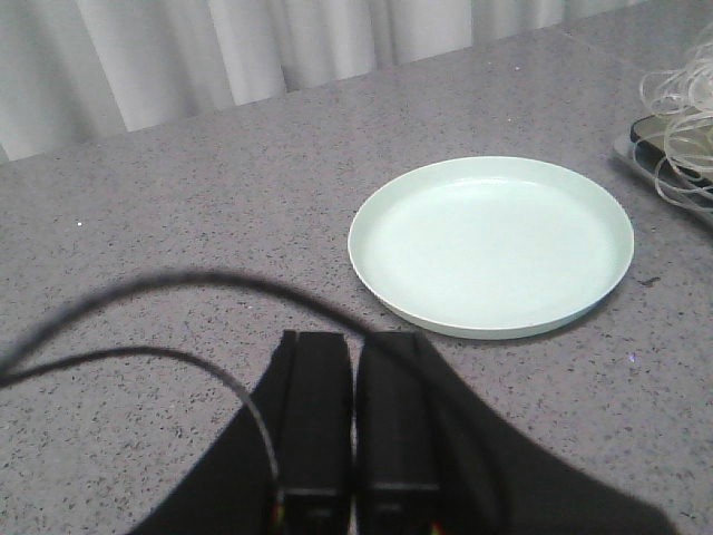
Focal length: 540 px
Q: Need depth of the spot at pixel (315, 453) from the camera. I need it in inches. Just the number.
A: 3.1
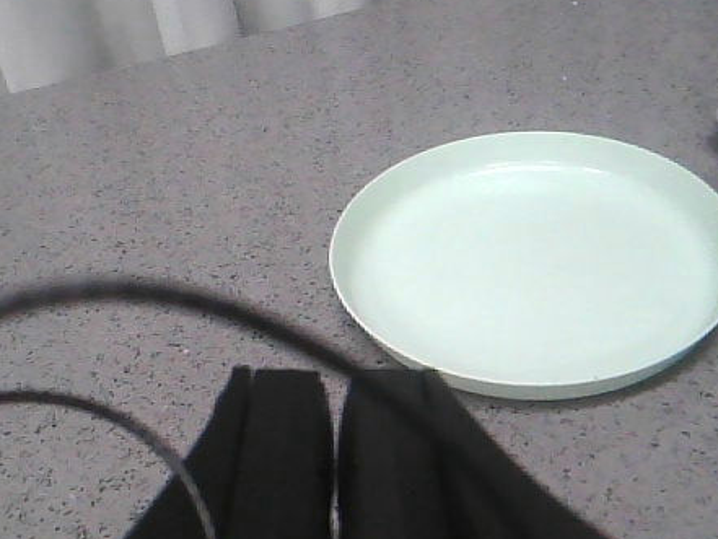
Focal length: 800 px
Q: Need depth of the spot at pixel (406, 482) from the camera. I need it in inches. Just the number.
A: 3.7
